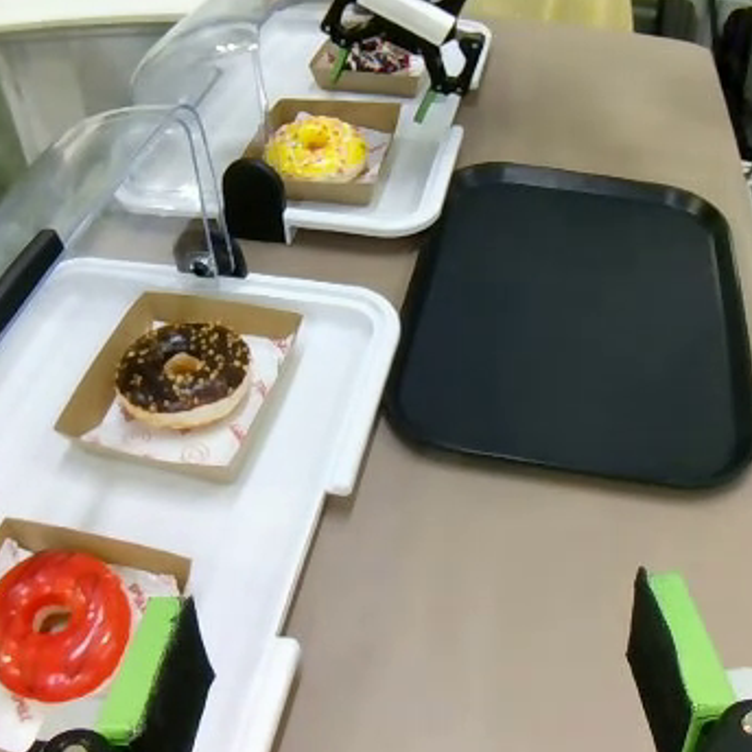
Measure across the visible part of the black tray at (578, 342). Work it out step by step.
Actual size ≈ 26.7 cm
Edges: (410, 294), (749, 351)
Apparent size = √((749 - 410)² + (351 - 294)²) = 344 px
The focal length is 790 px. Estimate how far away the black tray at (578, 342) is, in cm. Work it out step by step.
Depth = focal length × actual size / apparent size = 790 × 26.7 / 344 = 61.3 cm
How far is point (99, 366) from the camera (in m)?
0.539
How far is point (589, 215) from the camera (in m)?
0.681
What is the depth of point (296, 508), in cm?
48.3
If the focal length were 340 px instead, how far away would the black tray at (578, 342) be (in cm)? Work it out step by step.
Depth = focal length × actual size / apparent size = 340 × 26.7 / 344 = 26.4 cm
